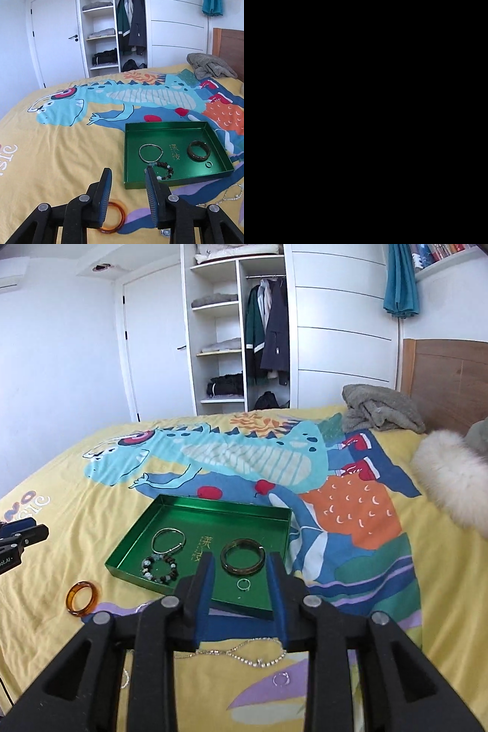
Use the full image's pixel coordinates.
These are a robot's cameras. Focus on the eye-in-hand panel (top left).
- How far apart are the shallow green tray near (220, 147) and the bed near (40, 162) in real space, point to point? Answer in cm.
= 58
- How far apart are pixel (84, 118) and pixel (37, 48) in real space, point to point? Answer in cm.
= 219
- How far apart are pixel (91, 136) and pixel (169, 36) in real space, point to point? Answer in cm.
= 142
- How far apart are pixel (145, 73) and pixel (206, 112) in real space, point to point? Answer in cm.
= 64
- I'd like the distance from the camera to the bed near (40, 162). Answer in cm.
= 38
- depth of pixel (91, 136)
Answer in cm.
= 47
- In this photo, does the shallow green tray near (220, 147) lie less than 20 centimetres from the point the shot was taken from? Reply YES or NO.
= NO.
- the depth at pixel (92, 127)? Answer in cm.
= 51
